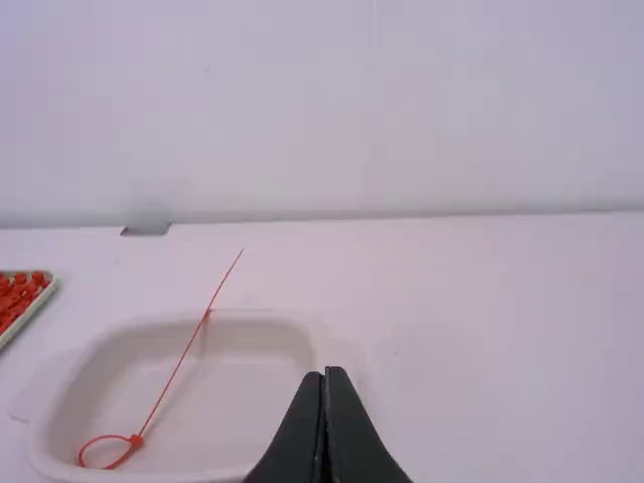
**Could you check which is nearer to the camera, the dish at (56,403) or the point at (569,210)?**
The dish at (56,403).

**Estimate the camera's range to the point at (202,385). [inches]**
Roughly 12.8 in.

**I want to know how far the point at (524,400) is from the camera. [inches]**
Roughly 12.2 in.

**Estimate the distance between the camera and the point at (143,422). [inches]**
Roughly 11.7 in.

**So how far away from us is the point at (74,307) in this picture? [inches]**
Roughly 16.4 in.

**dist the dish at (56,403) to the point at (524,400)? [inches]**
Roughly 13.7 in.

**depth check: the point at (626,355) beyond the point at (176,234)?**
Nope.

